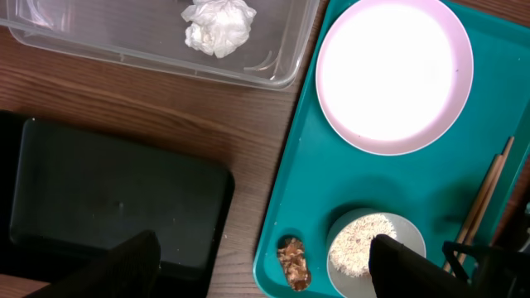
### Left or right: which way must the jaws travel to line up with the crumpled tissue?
left

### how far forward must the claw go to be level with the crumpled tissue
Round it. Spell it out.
twenty-three centimetres

